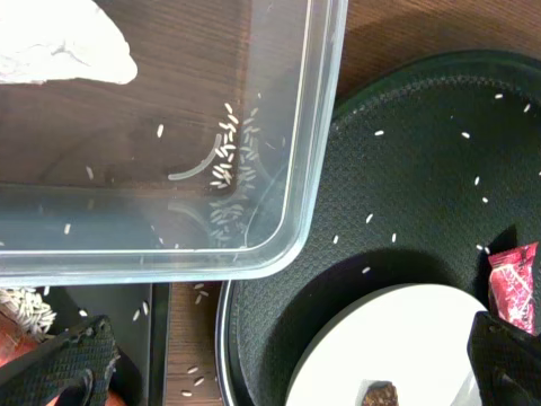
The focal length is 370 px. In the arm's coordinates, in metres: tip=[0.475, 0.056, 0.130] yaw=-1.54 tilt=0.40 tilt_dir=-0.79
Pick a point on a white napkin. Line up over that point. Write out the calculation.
White napkin: pixel (7, 41)
Going straight down, the gripper lands at: (260, 279)
Gap right in the picture ~ -0.098 m
Gap up in the picture ~ 0.091 m
Picture right, in the arm's axes = (cos(yaw), sin(yaw)) = (cos(-1.54), sin(-1.54)) = (0.031, -1.000)
Picture up, in the arm's axes = (-sin(yaw), cos(yaw)) = (1.000, 0.031)
Move = gap right * picture right + gap up * picture up = -0.098 * (0.031, -1.000) + 0.091 * (1.000, 0.031) = (0.088, 0.101) m
Goal = tip + move = (0.475, 0.056) + (0.088, 0.101) = (0.563, 0.157) m
Length of the move = sqrt(0.088**2 + 0.101**2) = 0.134 m
Lined up before moving (within 0.02 m)? 0.134 >= 0.02, so no
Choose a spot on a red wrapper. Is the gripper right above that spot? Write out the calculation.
Red wrapper: pixel (511, 276)
Going straight down, the gripper lands at: (260, 279)
Gap right in the picture ~ 0.225 m
Gap up in the picture ~ -0.060 m
Picture right, in the arm's axes = (cos(yaw), sin(yaw)) = (cos(-1.54), sin(-1.54)) = (0.031, -1.000)
Picture up, in the arm's axes = (-sin(yaw), cos(yaw)) = (1.000, 0.031)
Move = gap right * picture right + gap up * picture up = 0.225 * (0.031, -1.000) + (-0.060) * (1.000, 0.031) = (-0.053, -0.227) m
Goal = tip + move = (0.475, 0.056) + (-0.053, -0.227) = (0.422, -0.171) m
Length of the move = sqrt((-0.053)**2 + (-0.227)**2) = 0.233 m
Lined up (within 0.02 m)? 0.233 >= 0.02, so no
